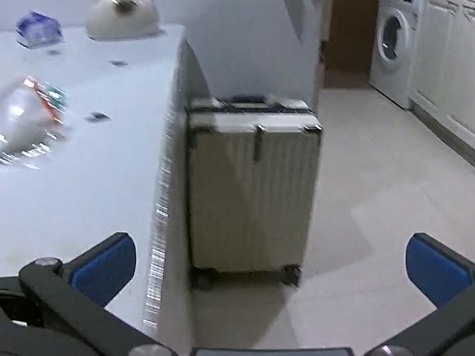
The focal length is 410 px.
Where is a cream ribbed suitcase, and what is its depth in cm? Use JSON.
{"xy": [253, 191], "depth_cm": 108.7}
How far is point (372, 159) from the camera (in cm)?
209.8
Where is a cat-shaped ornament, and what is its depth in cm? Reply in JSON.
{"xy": [124, 16], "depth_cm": 85.7}
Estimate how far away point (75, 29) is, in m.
1.001
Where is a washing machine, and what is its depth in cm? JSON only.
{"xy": [395, 46], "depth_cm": 280.0}
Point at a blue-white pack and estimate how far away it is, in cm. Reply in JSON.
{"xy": [39, 30], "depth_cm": 80.4}
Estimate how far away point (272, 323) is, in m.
1.104
